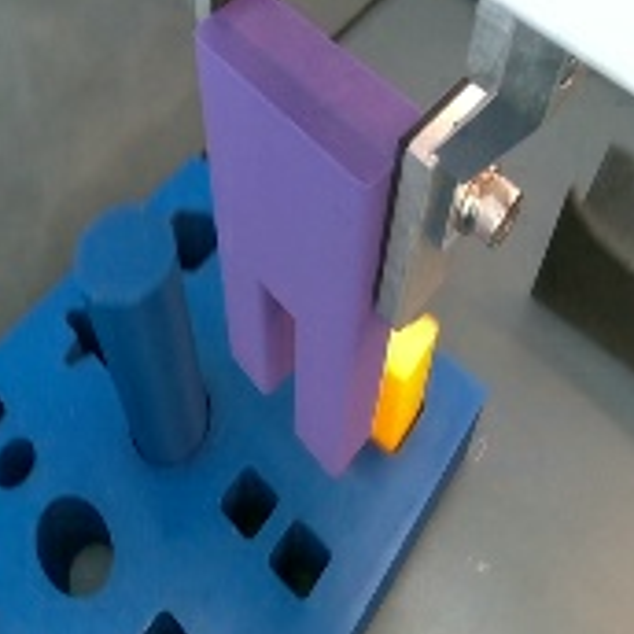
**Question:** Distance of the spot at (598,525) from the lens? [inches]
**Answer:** Approx. 13.2 in.

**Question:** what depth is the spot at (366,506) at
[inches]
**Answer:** Approx. 11.2 in.

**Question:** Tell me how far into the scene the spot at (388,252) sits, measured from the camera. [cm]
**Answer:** Approx. 12.9 cm.

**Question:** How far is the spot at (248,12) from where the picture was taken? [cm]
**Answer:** Approx. 14.0 cm.

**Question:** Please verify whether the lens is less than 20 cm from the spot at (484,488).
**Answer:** Nope.

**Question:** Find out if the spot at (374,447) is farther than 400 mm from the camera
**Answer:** Nope.

